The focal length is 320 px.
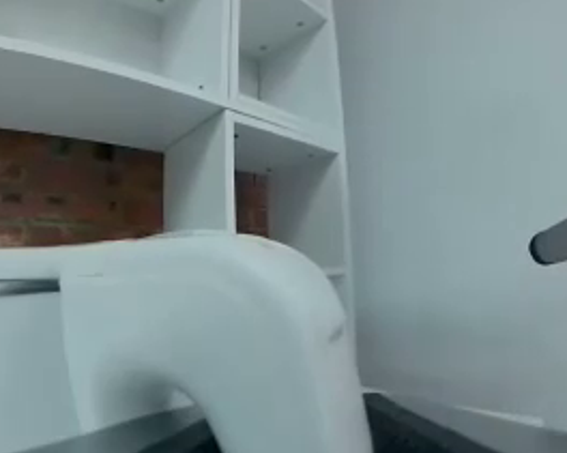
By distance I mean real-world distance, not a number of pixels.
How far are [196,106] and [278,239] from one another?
40.0cm

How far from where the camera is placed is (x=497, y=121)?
28.06 inches

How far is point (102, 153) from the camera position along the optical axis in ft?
2.039

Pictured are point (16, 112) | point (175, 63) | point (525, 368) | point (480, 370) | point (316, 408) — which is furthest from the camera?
point (480, 370)

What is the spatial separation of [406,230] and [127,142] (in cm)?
74.6

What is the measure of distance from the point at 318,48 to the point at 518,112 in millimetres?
522

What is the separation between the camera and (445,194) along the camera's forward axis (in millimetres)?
815

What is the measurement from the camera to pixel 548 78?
613mm

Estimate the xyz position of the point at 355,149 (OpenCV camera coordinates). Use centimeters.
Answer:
(23.4, -25.6, 103.2)

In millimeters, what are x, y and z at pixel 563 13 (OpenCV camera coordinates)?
(699, -549, 566)

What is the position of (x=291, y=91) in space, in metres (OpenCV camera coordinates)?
(0.016, -0.334, 0.765)

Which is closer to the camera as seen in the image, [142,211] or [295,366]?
[295,366]

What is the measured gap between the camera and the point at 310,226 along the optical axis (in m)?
0.702

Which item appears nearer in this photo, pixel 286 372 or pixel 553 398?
pixel 286 372

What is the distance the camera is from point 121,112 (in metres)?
0.454

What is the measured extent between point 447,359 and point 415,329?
0.410ft

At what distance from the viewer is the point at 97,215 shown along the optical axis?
2.002 feet

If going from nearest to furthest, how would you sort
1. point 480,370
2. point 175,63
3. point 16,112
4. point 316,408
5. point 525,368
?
point 316,408 < point 16,112 < point 175,63 < point 525,368 < point 480,370

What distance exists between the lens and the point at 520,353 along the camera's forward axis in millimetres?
654

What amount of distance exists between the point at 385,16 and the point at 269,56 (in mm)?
464

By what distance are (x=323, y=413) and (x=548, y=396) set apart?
0.902 m

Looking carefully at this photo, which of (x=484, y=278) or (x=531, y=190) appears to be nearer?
(x=531, y=190)

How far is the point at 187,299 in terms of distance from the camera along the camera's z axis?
0.083 metres
